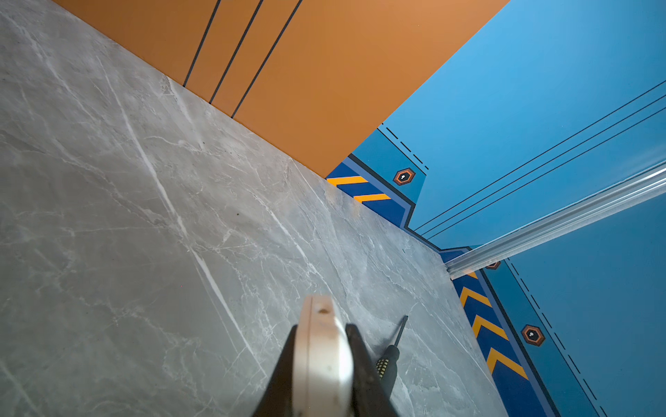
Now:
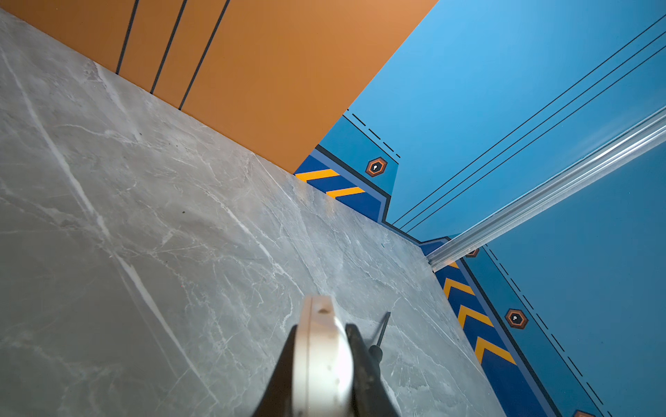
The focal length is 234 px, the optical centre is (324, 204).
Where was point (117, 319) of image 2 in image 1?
[195, 302]
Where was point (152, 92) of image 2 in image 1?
[211, 102]
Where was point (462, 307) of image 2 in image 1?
[478, 317]
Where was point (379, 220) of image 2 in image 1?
[401, 226]
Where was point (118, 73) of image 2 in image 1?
[185, 86]
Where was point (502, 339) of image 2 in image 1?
[516, 353]
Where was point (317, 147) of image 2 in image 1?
[350, 155]
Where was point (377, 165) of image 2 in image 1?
[405, 175]
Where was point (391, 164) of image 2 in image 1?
[419, 175]
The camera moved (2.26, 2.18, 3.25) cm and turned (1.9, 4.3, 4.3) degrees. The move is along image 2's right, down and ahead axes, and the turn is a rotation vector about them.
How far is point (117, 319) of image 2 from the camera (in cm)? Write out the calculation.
Match in image 1: (195, 302)
Lens distortion: small, but non-square pixels can throw off triangulation
Depth ≈ 16.6 cm
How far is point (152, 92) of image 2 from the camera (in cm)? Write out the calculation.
Match in image 1: (211, 102)
Lens distortion: small, but non-square pixels can throw off triangulation
Depth ≈ 31.8 cm
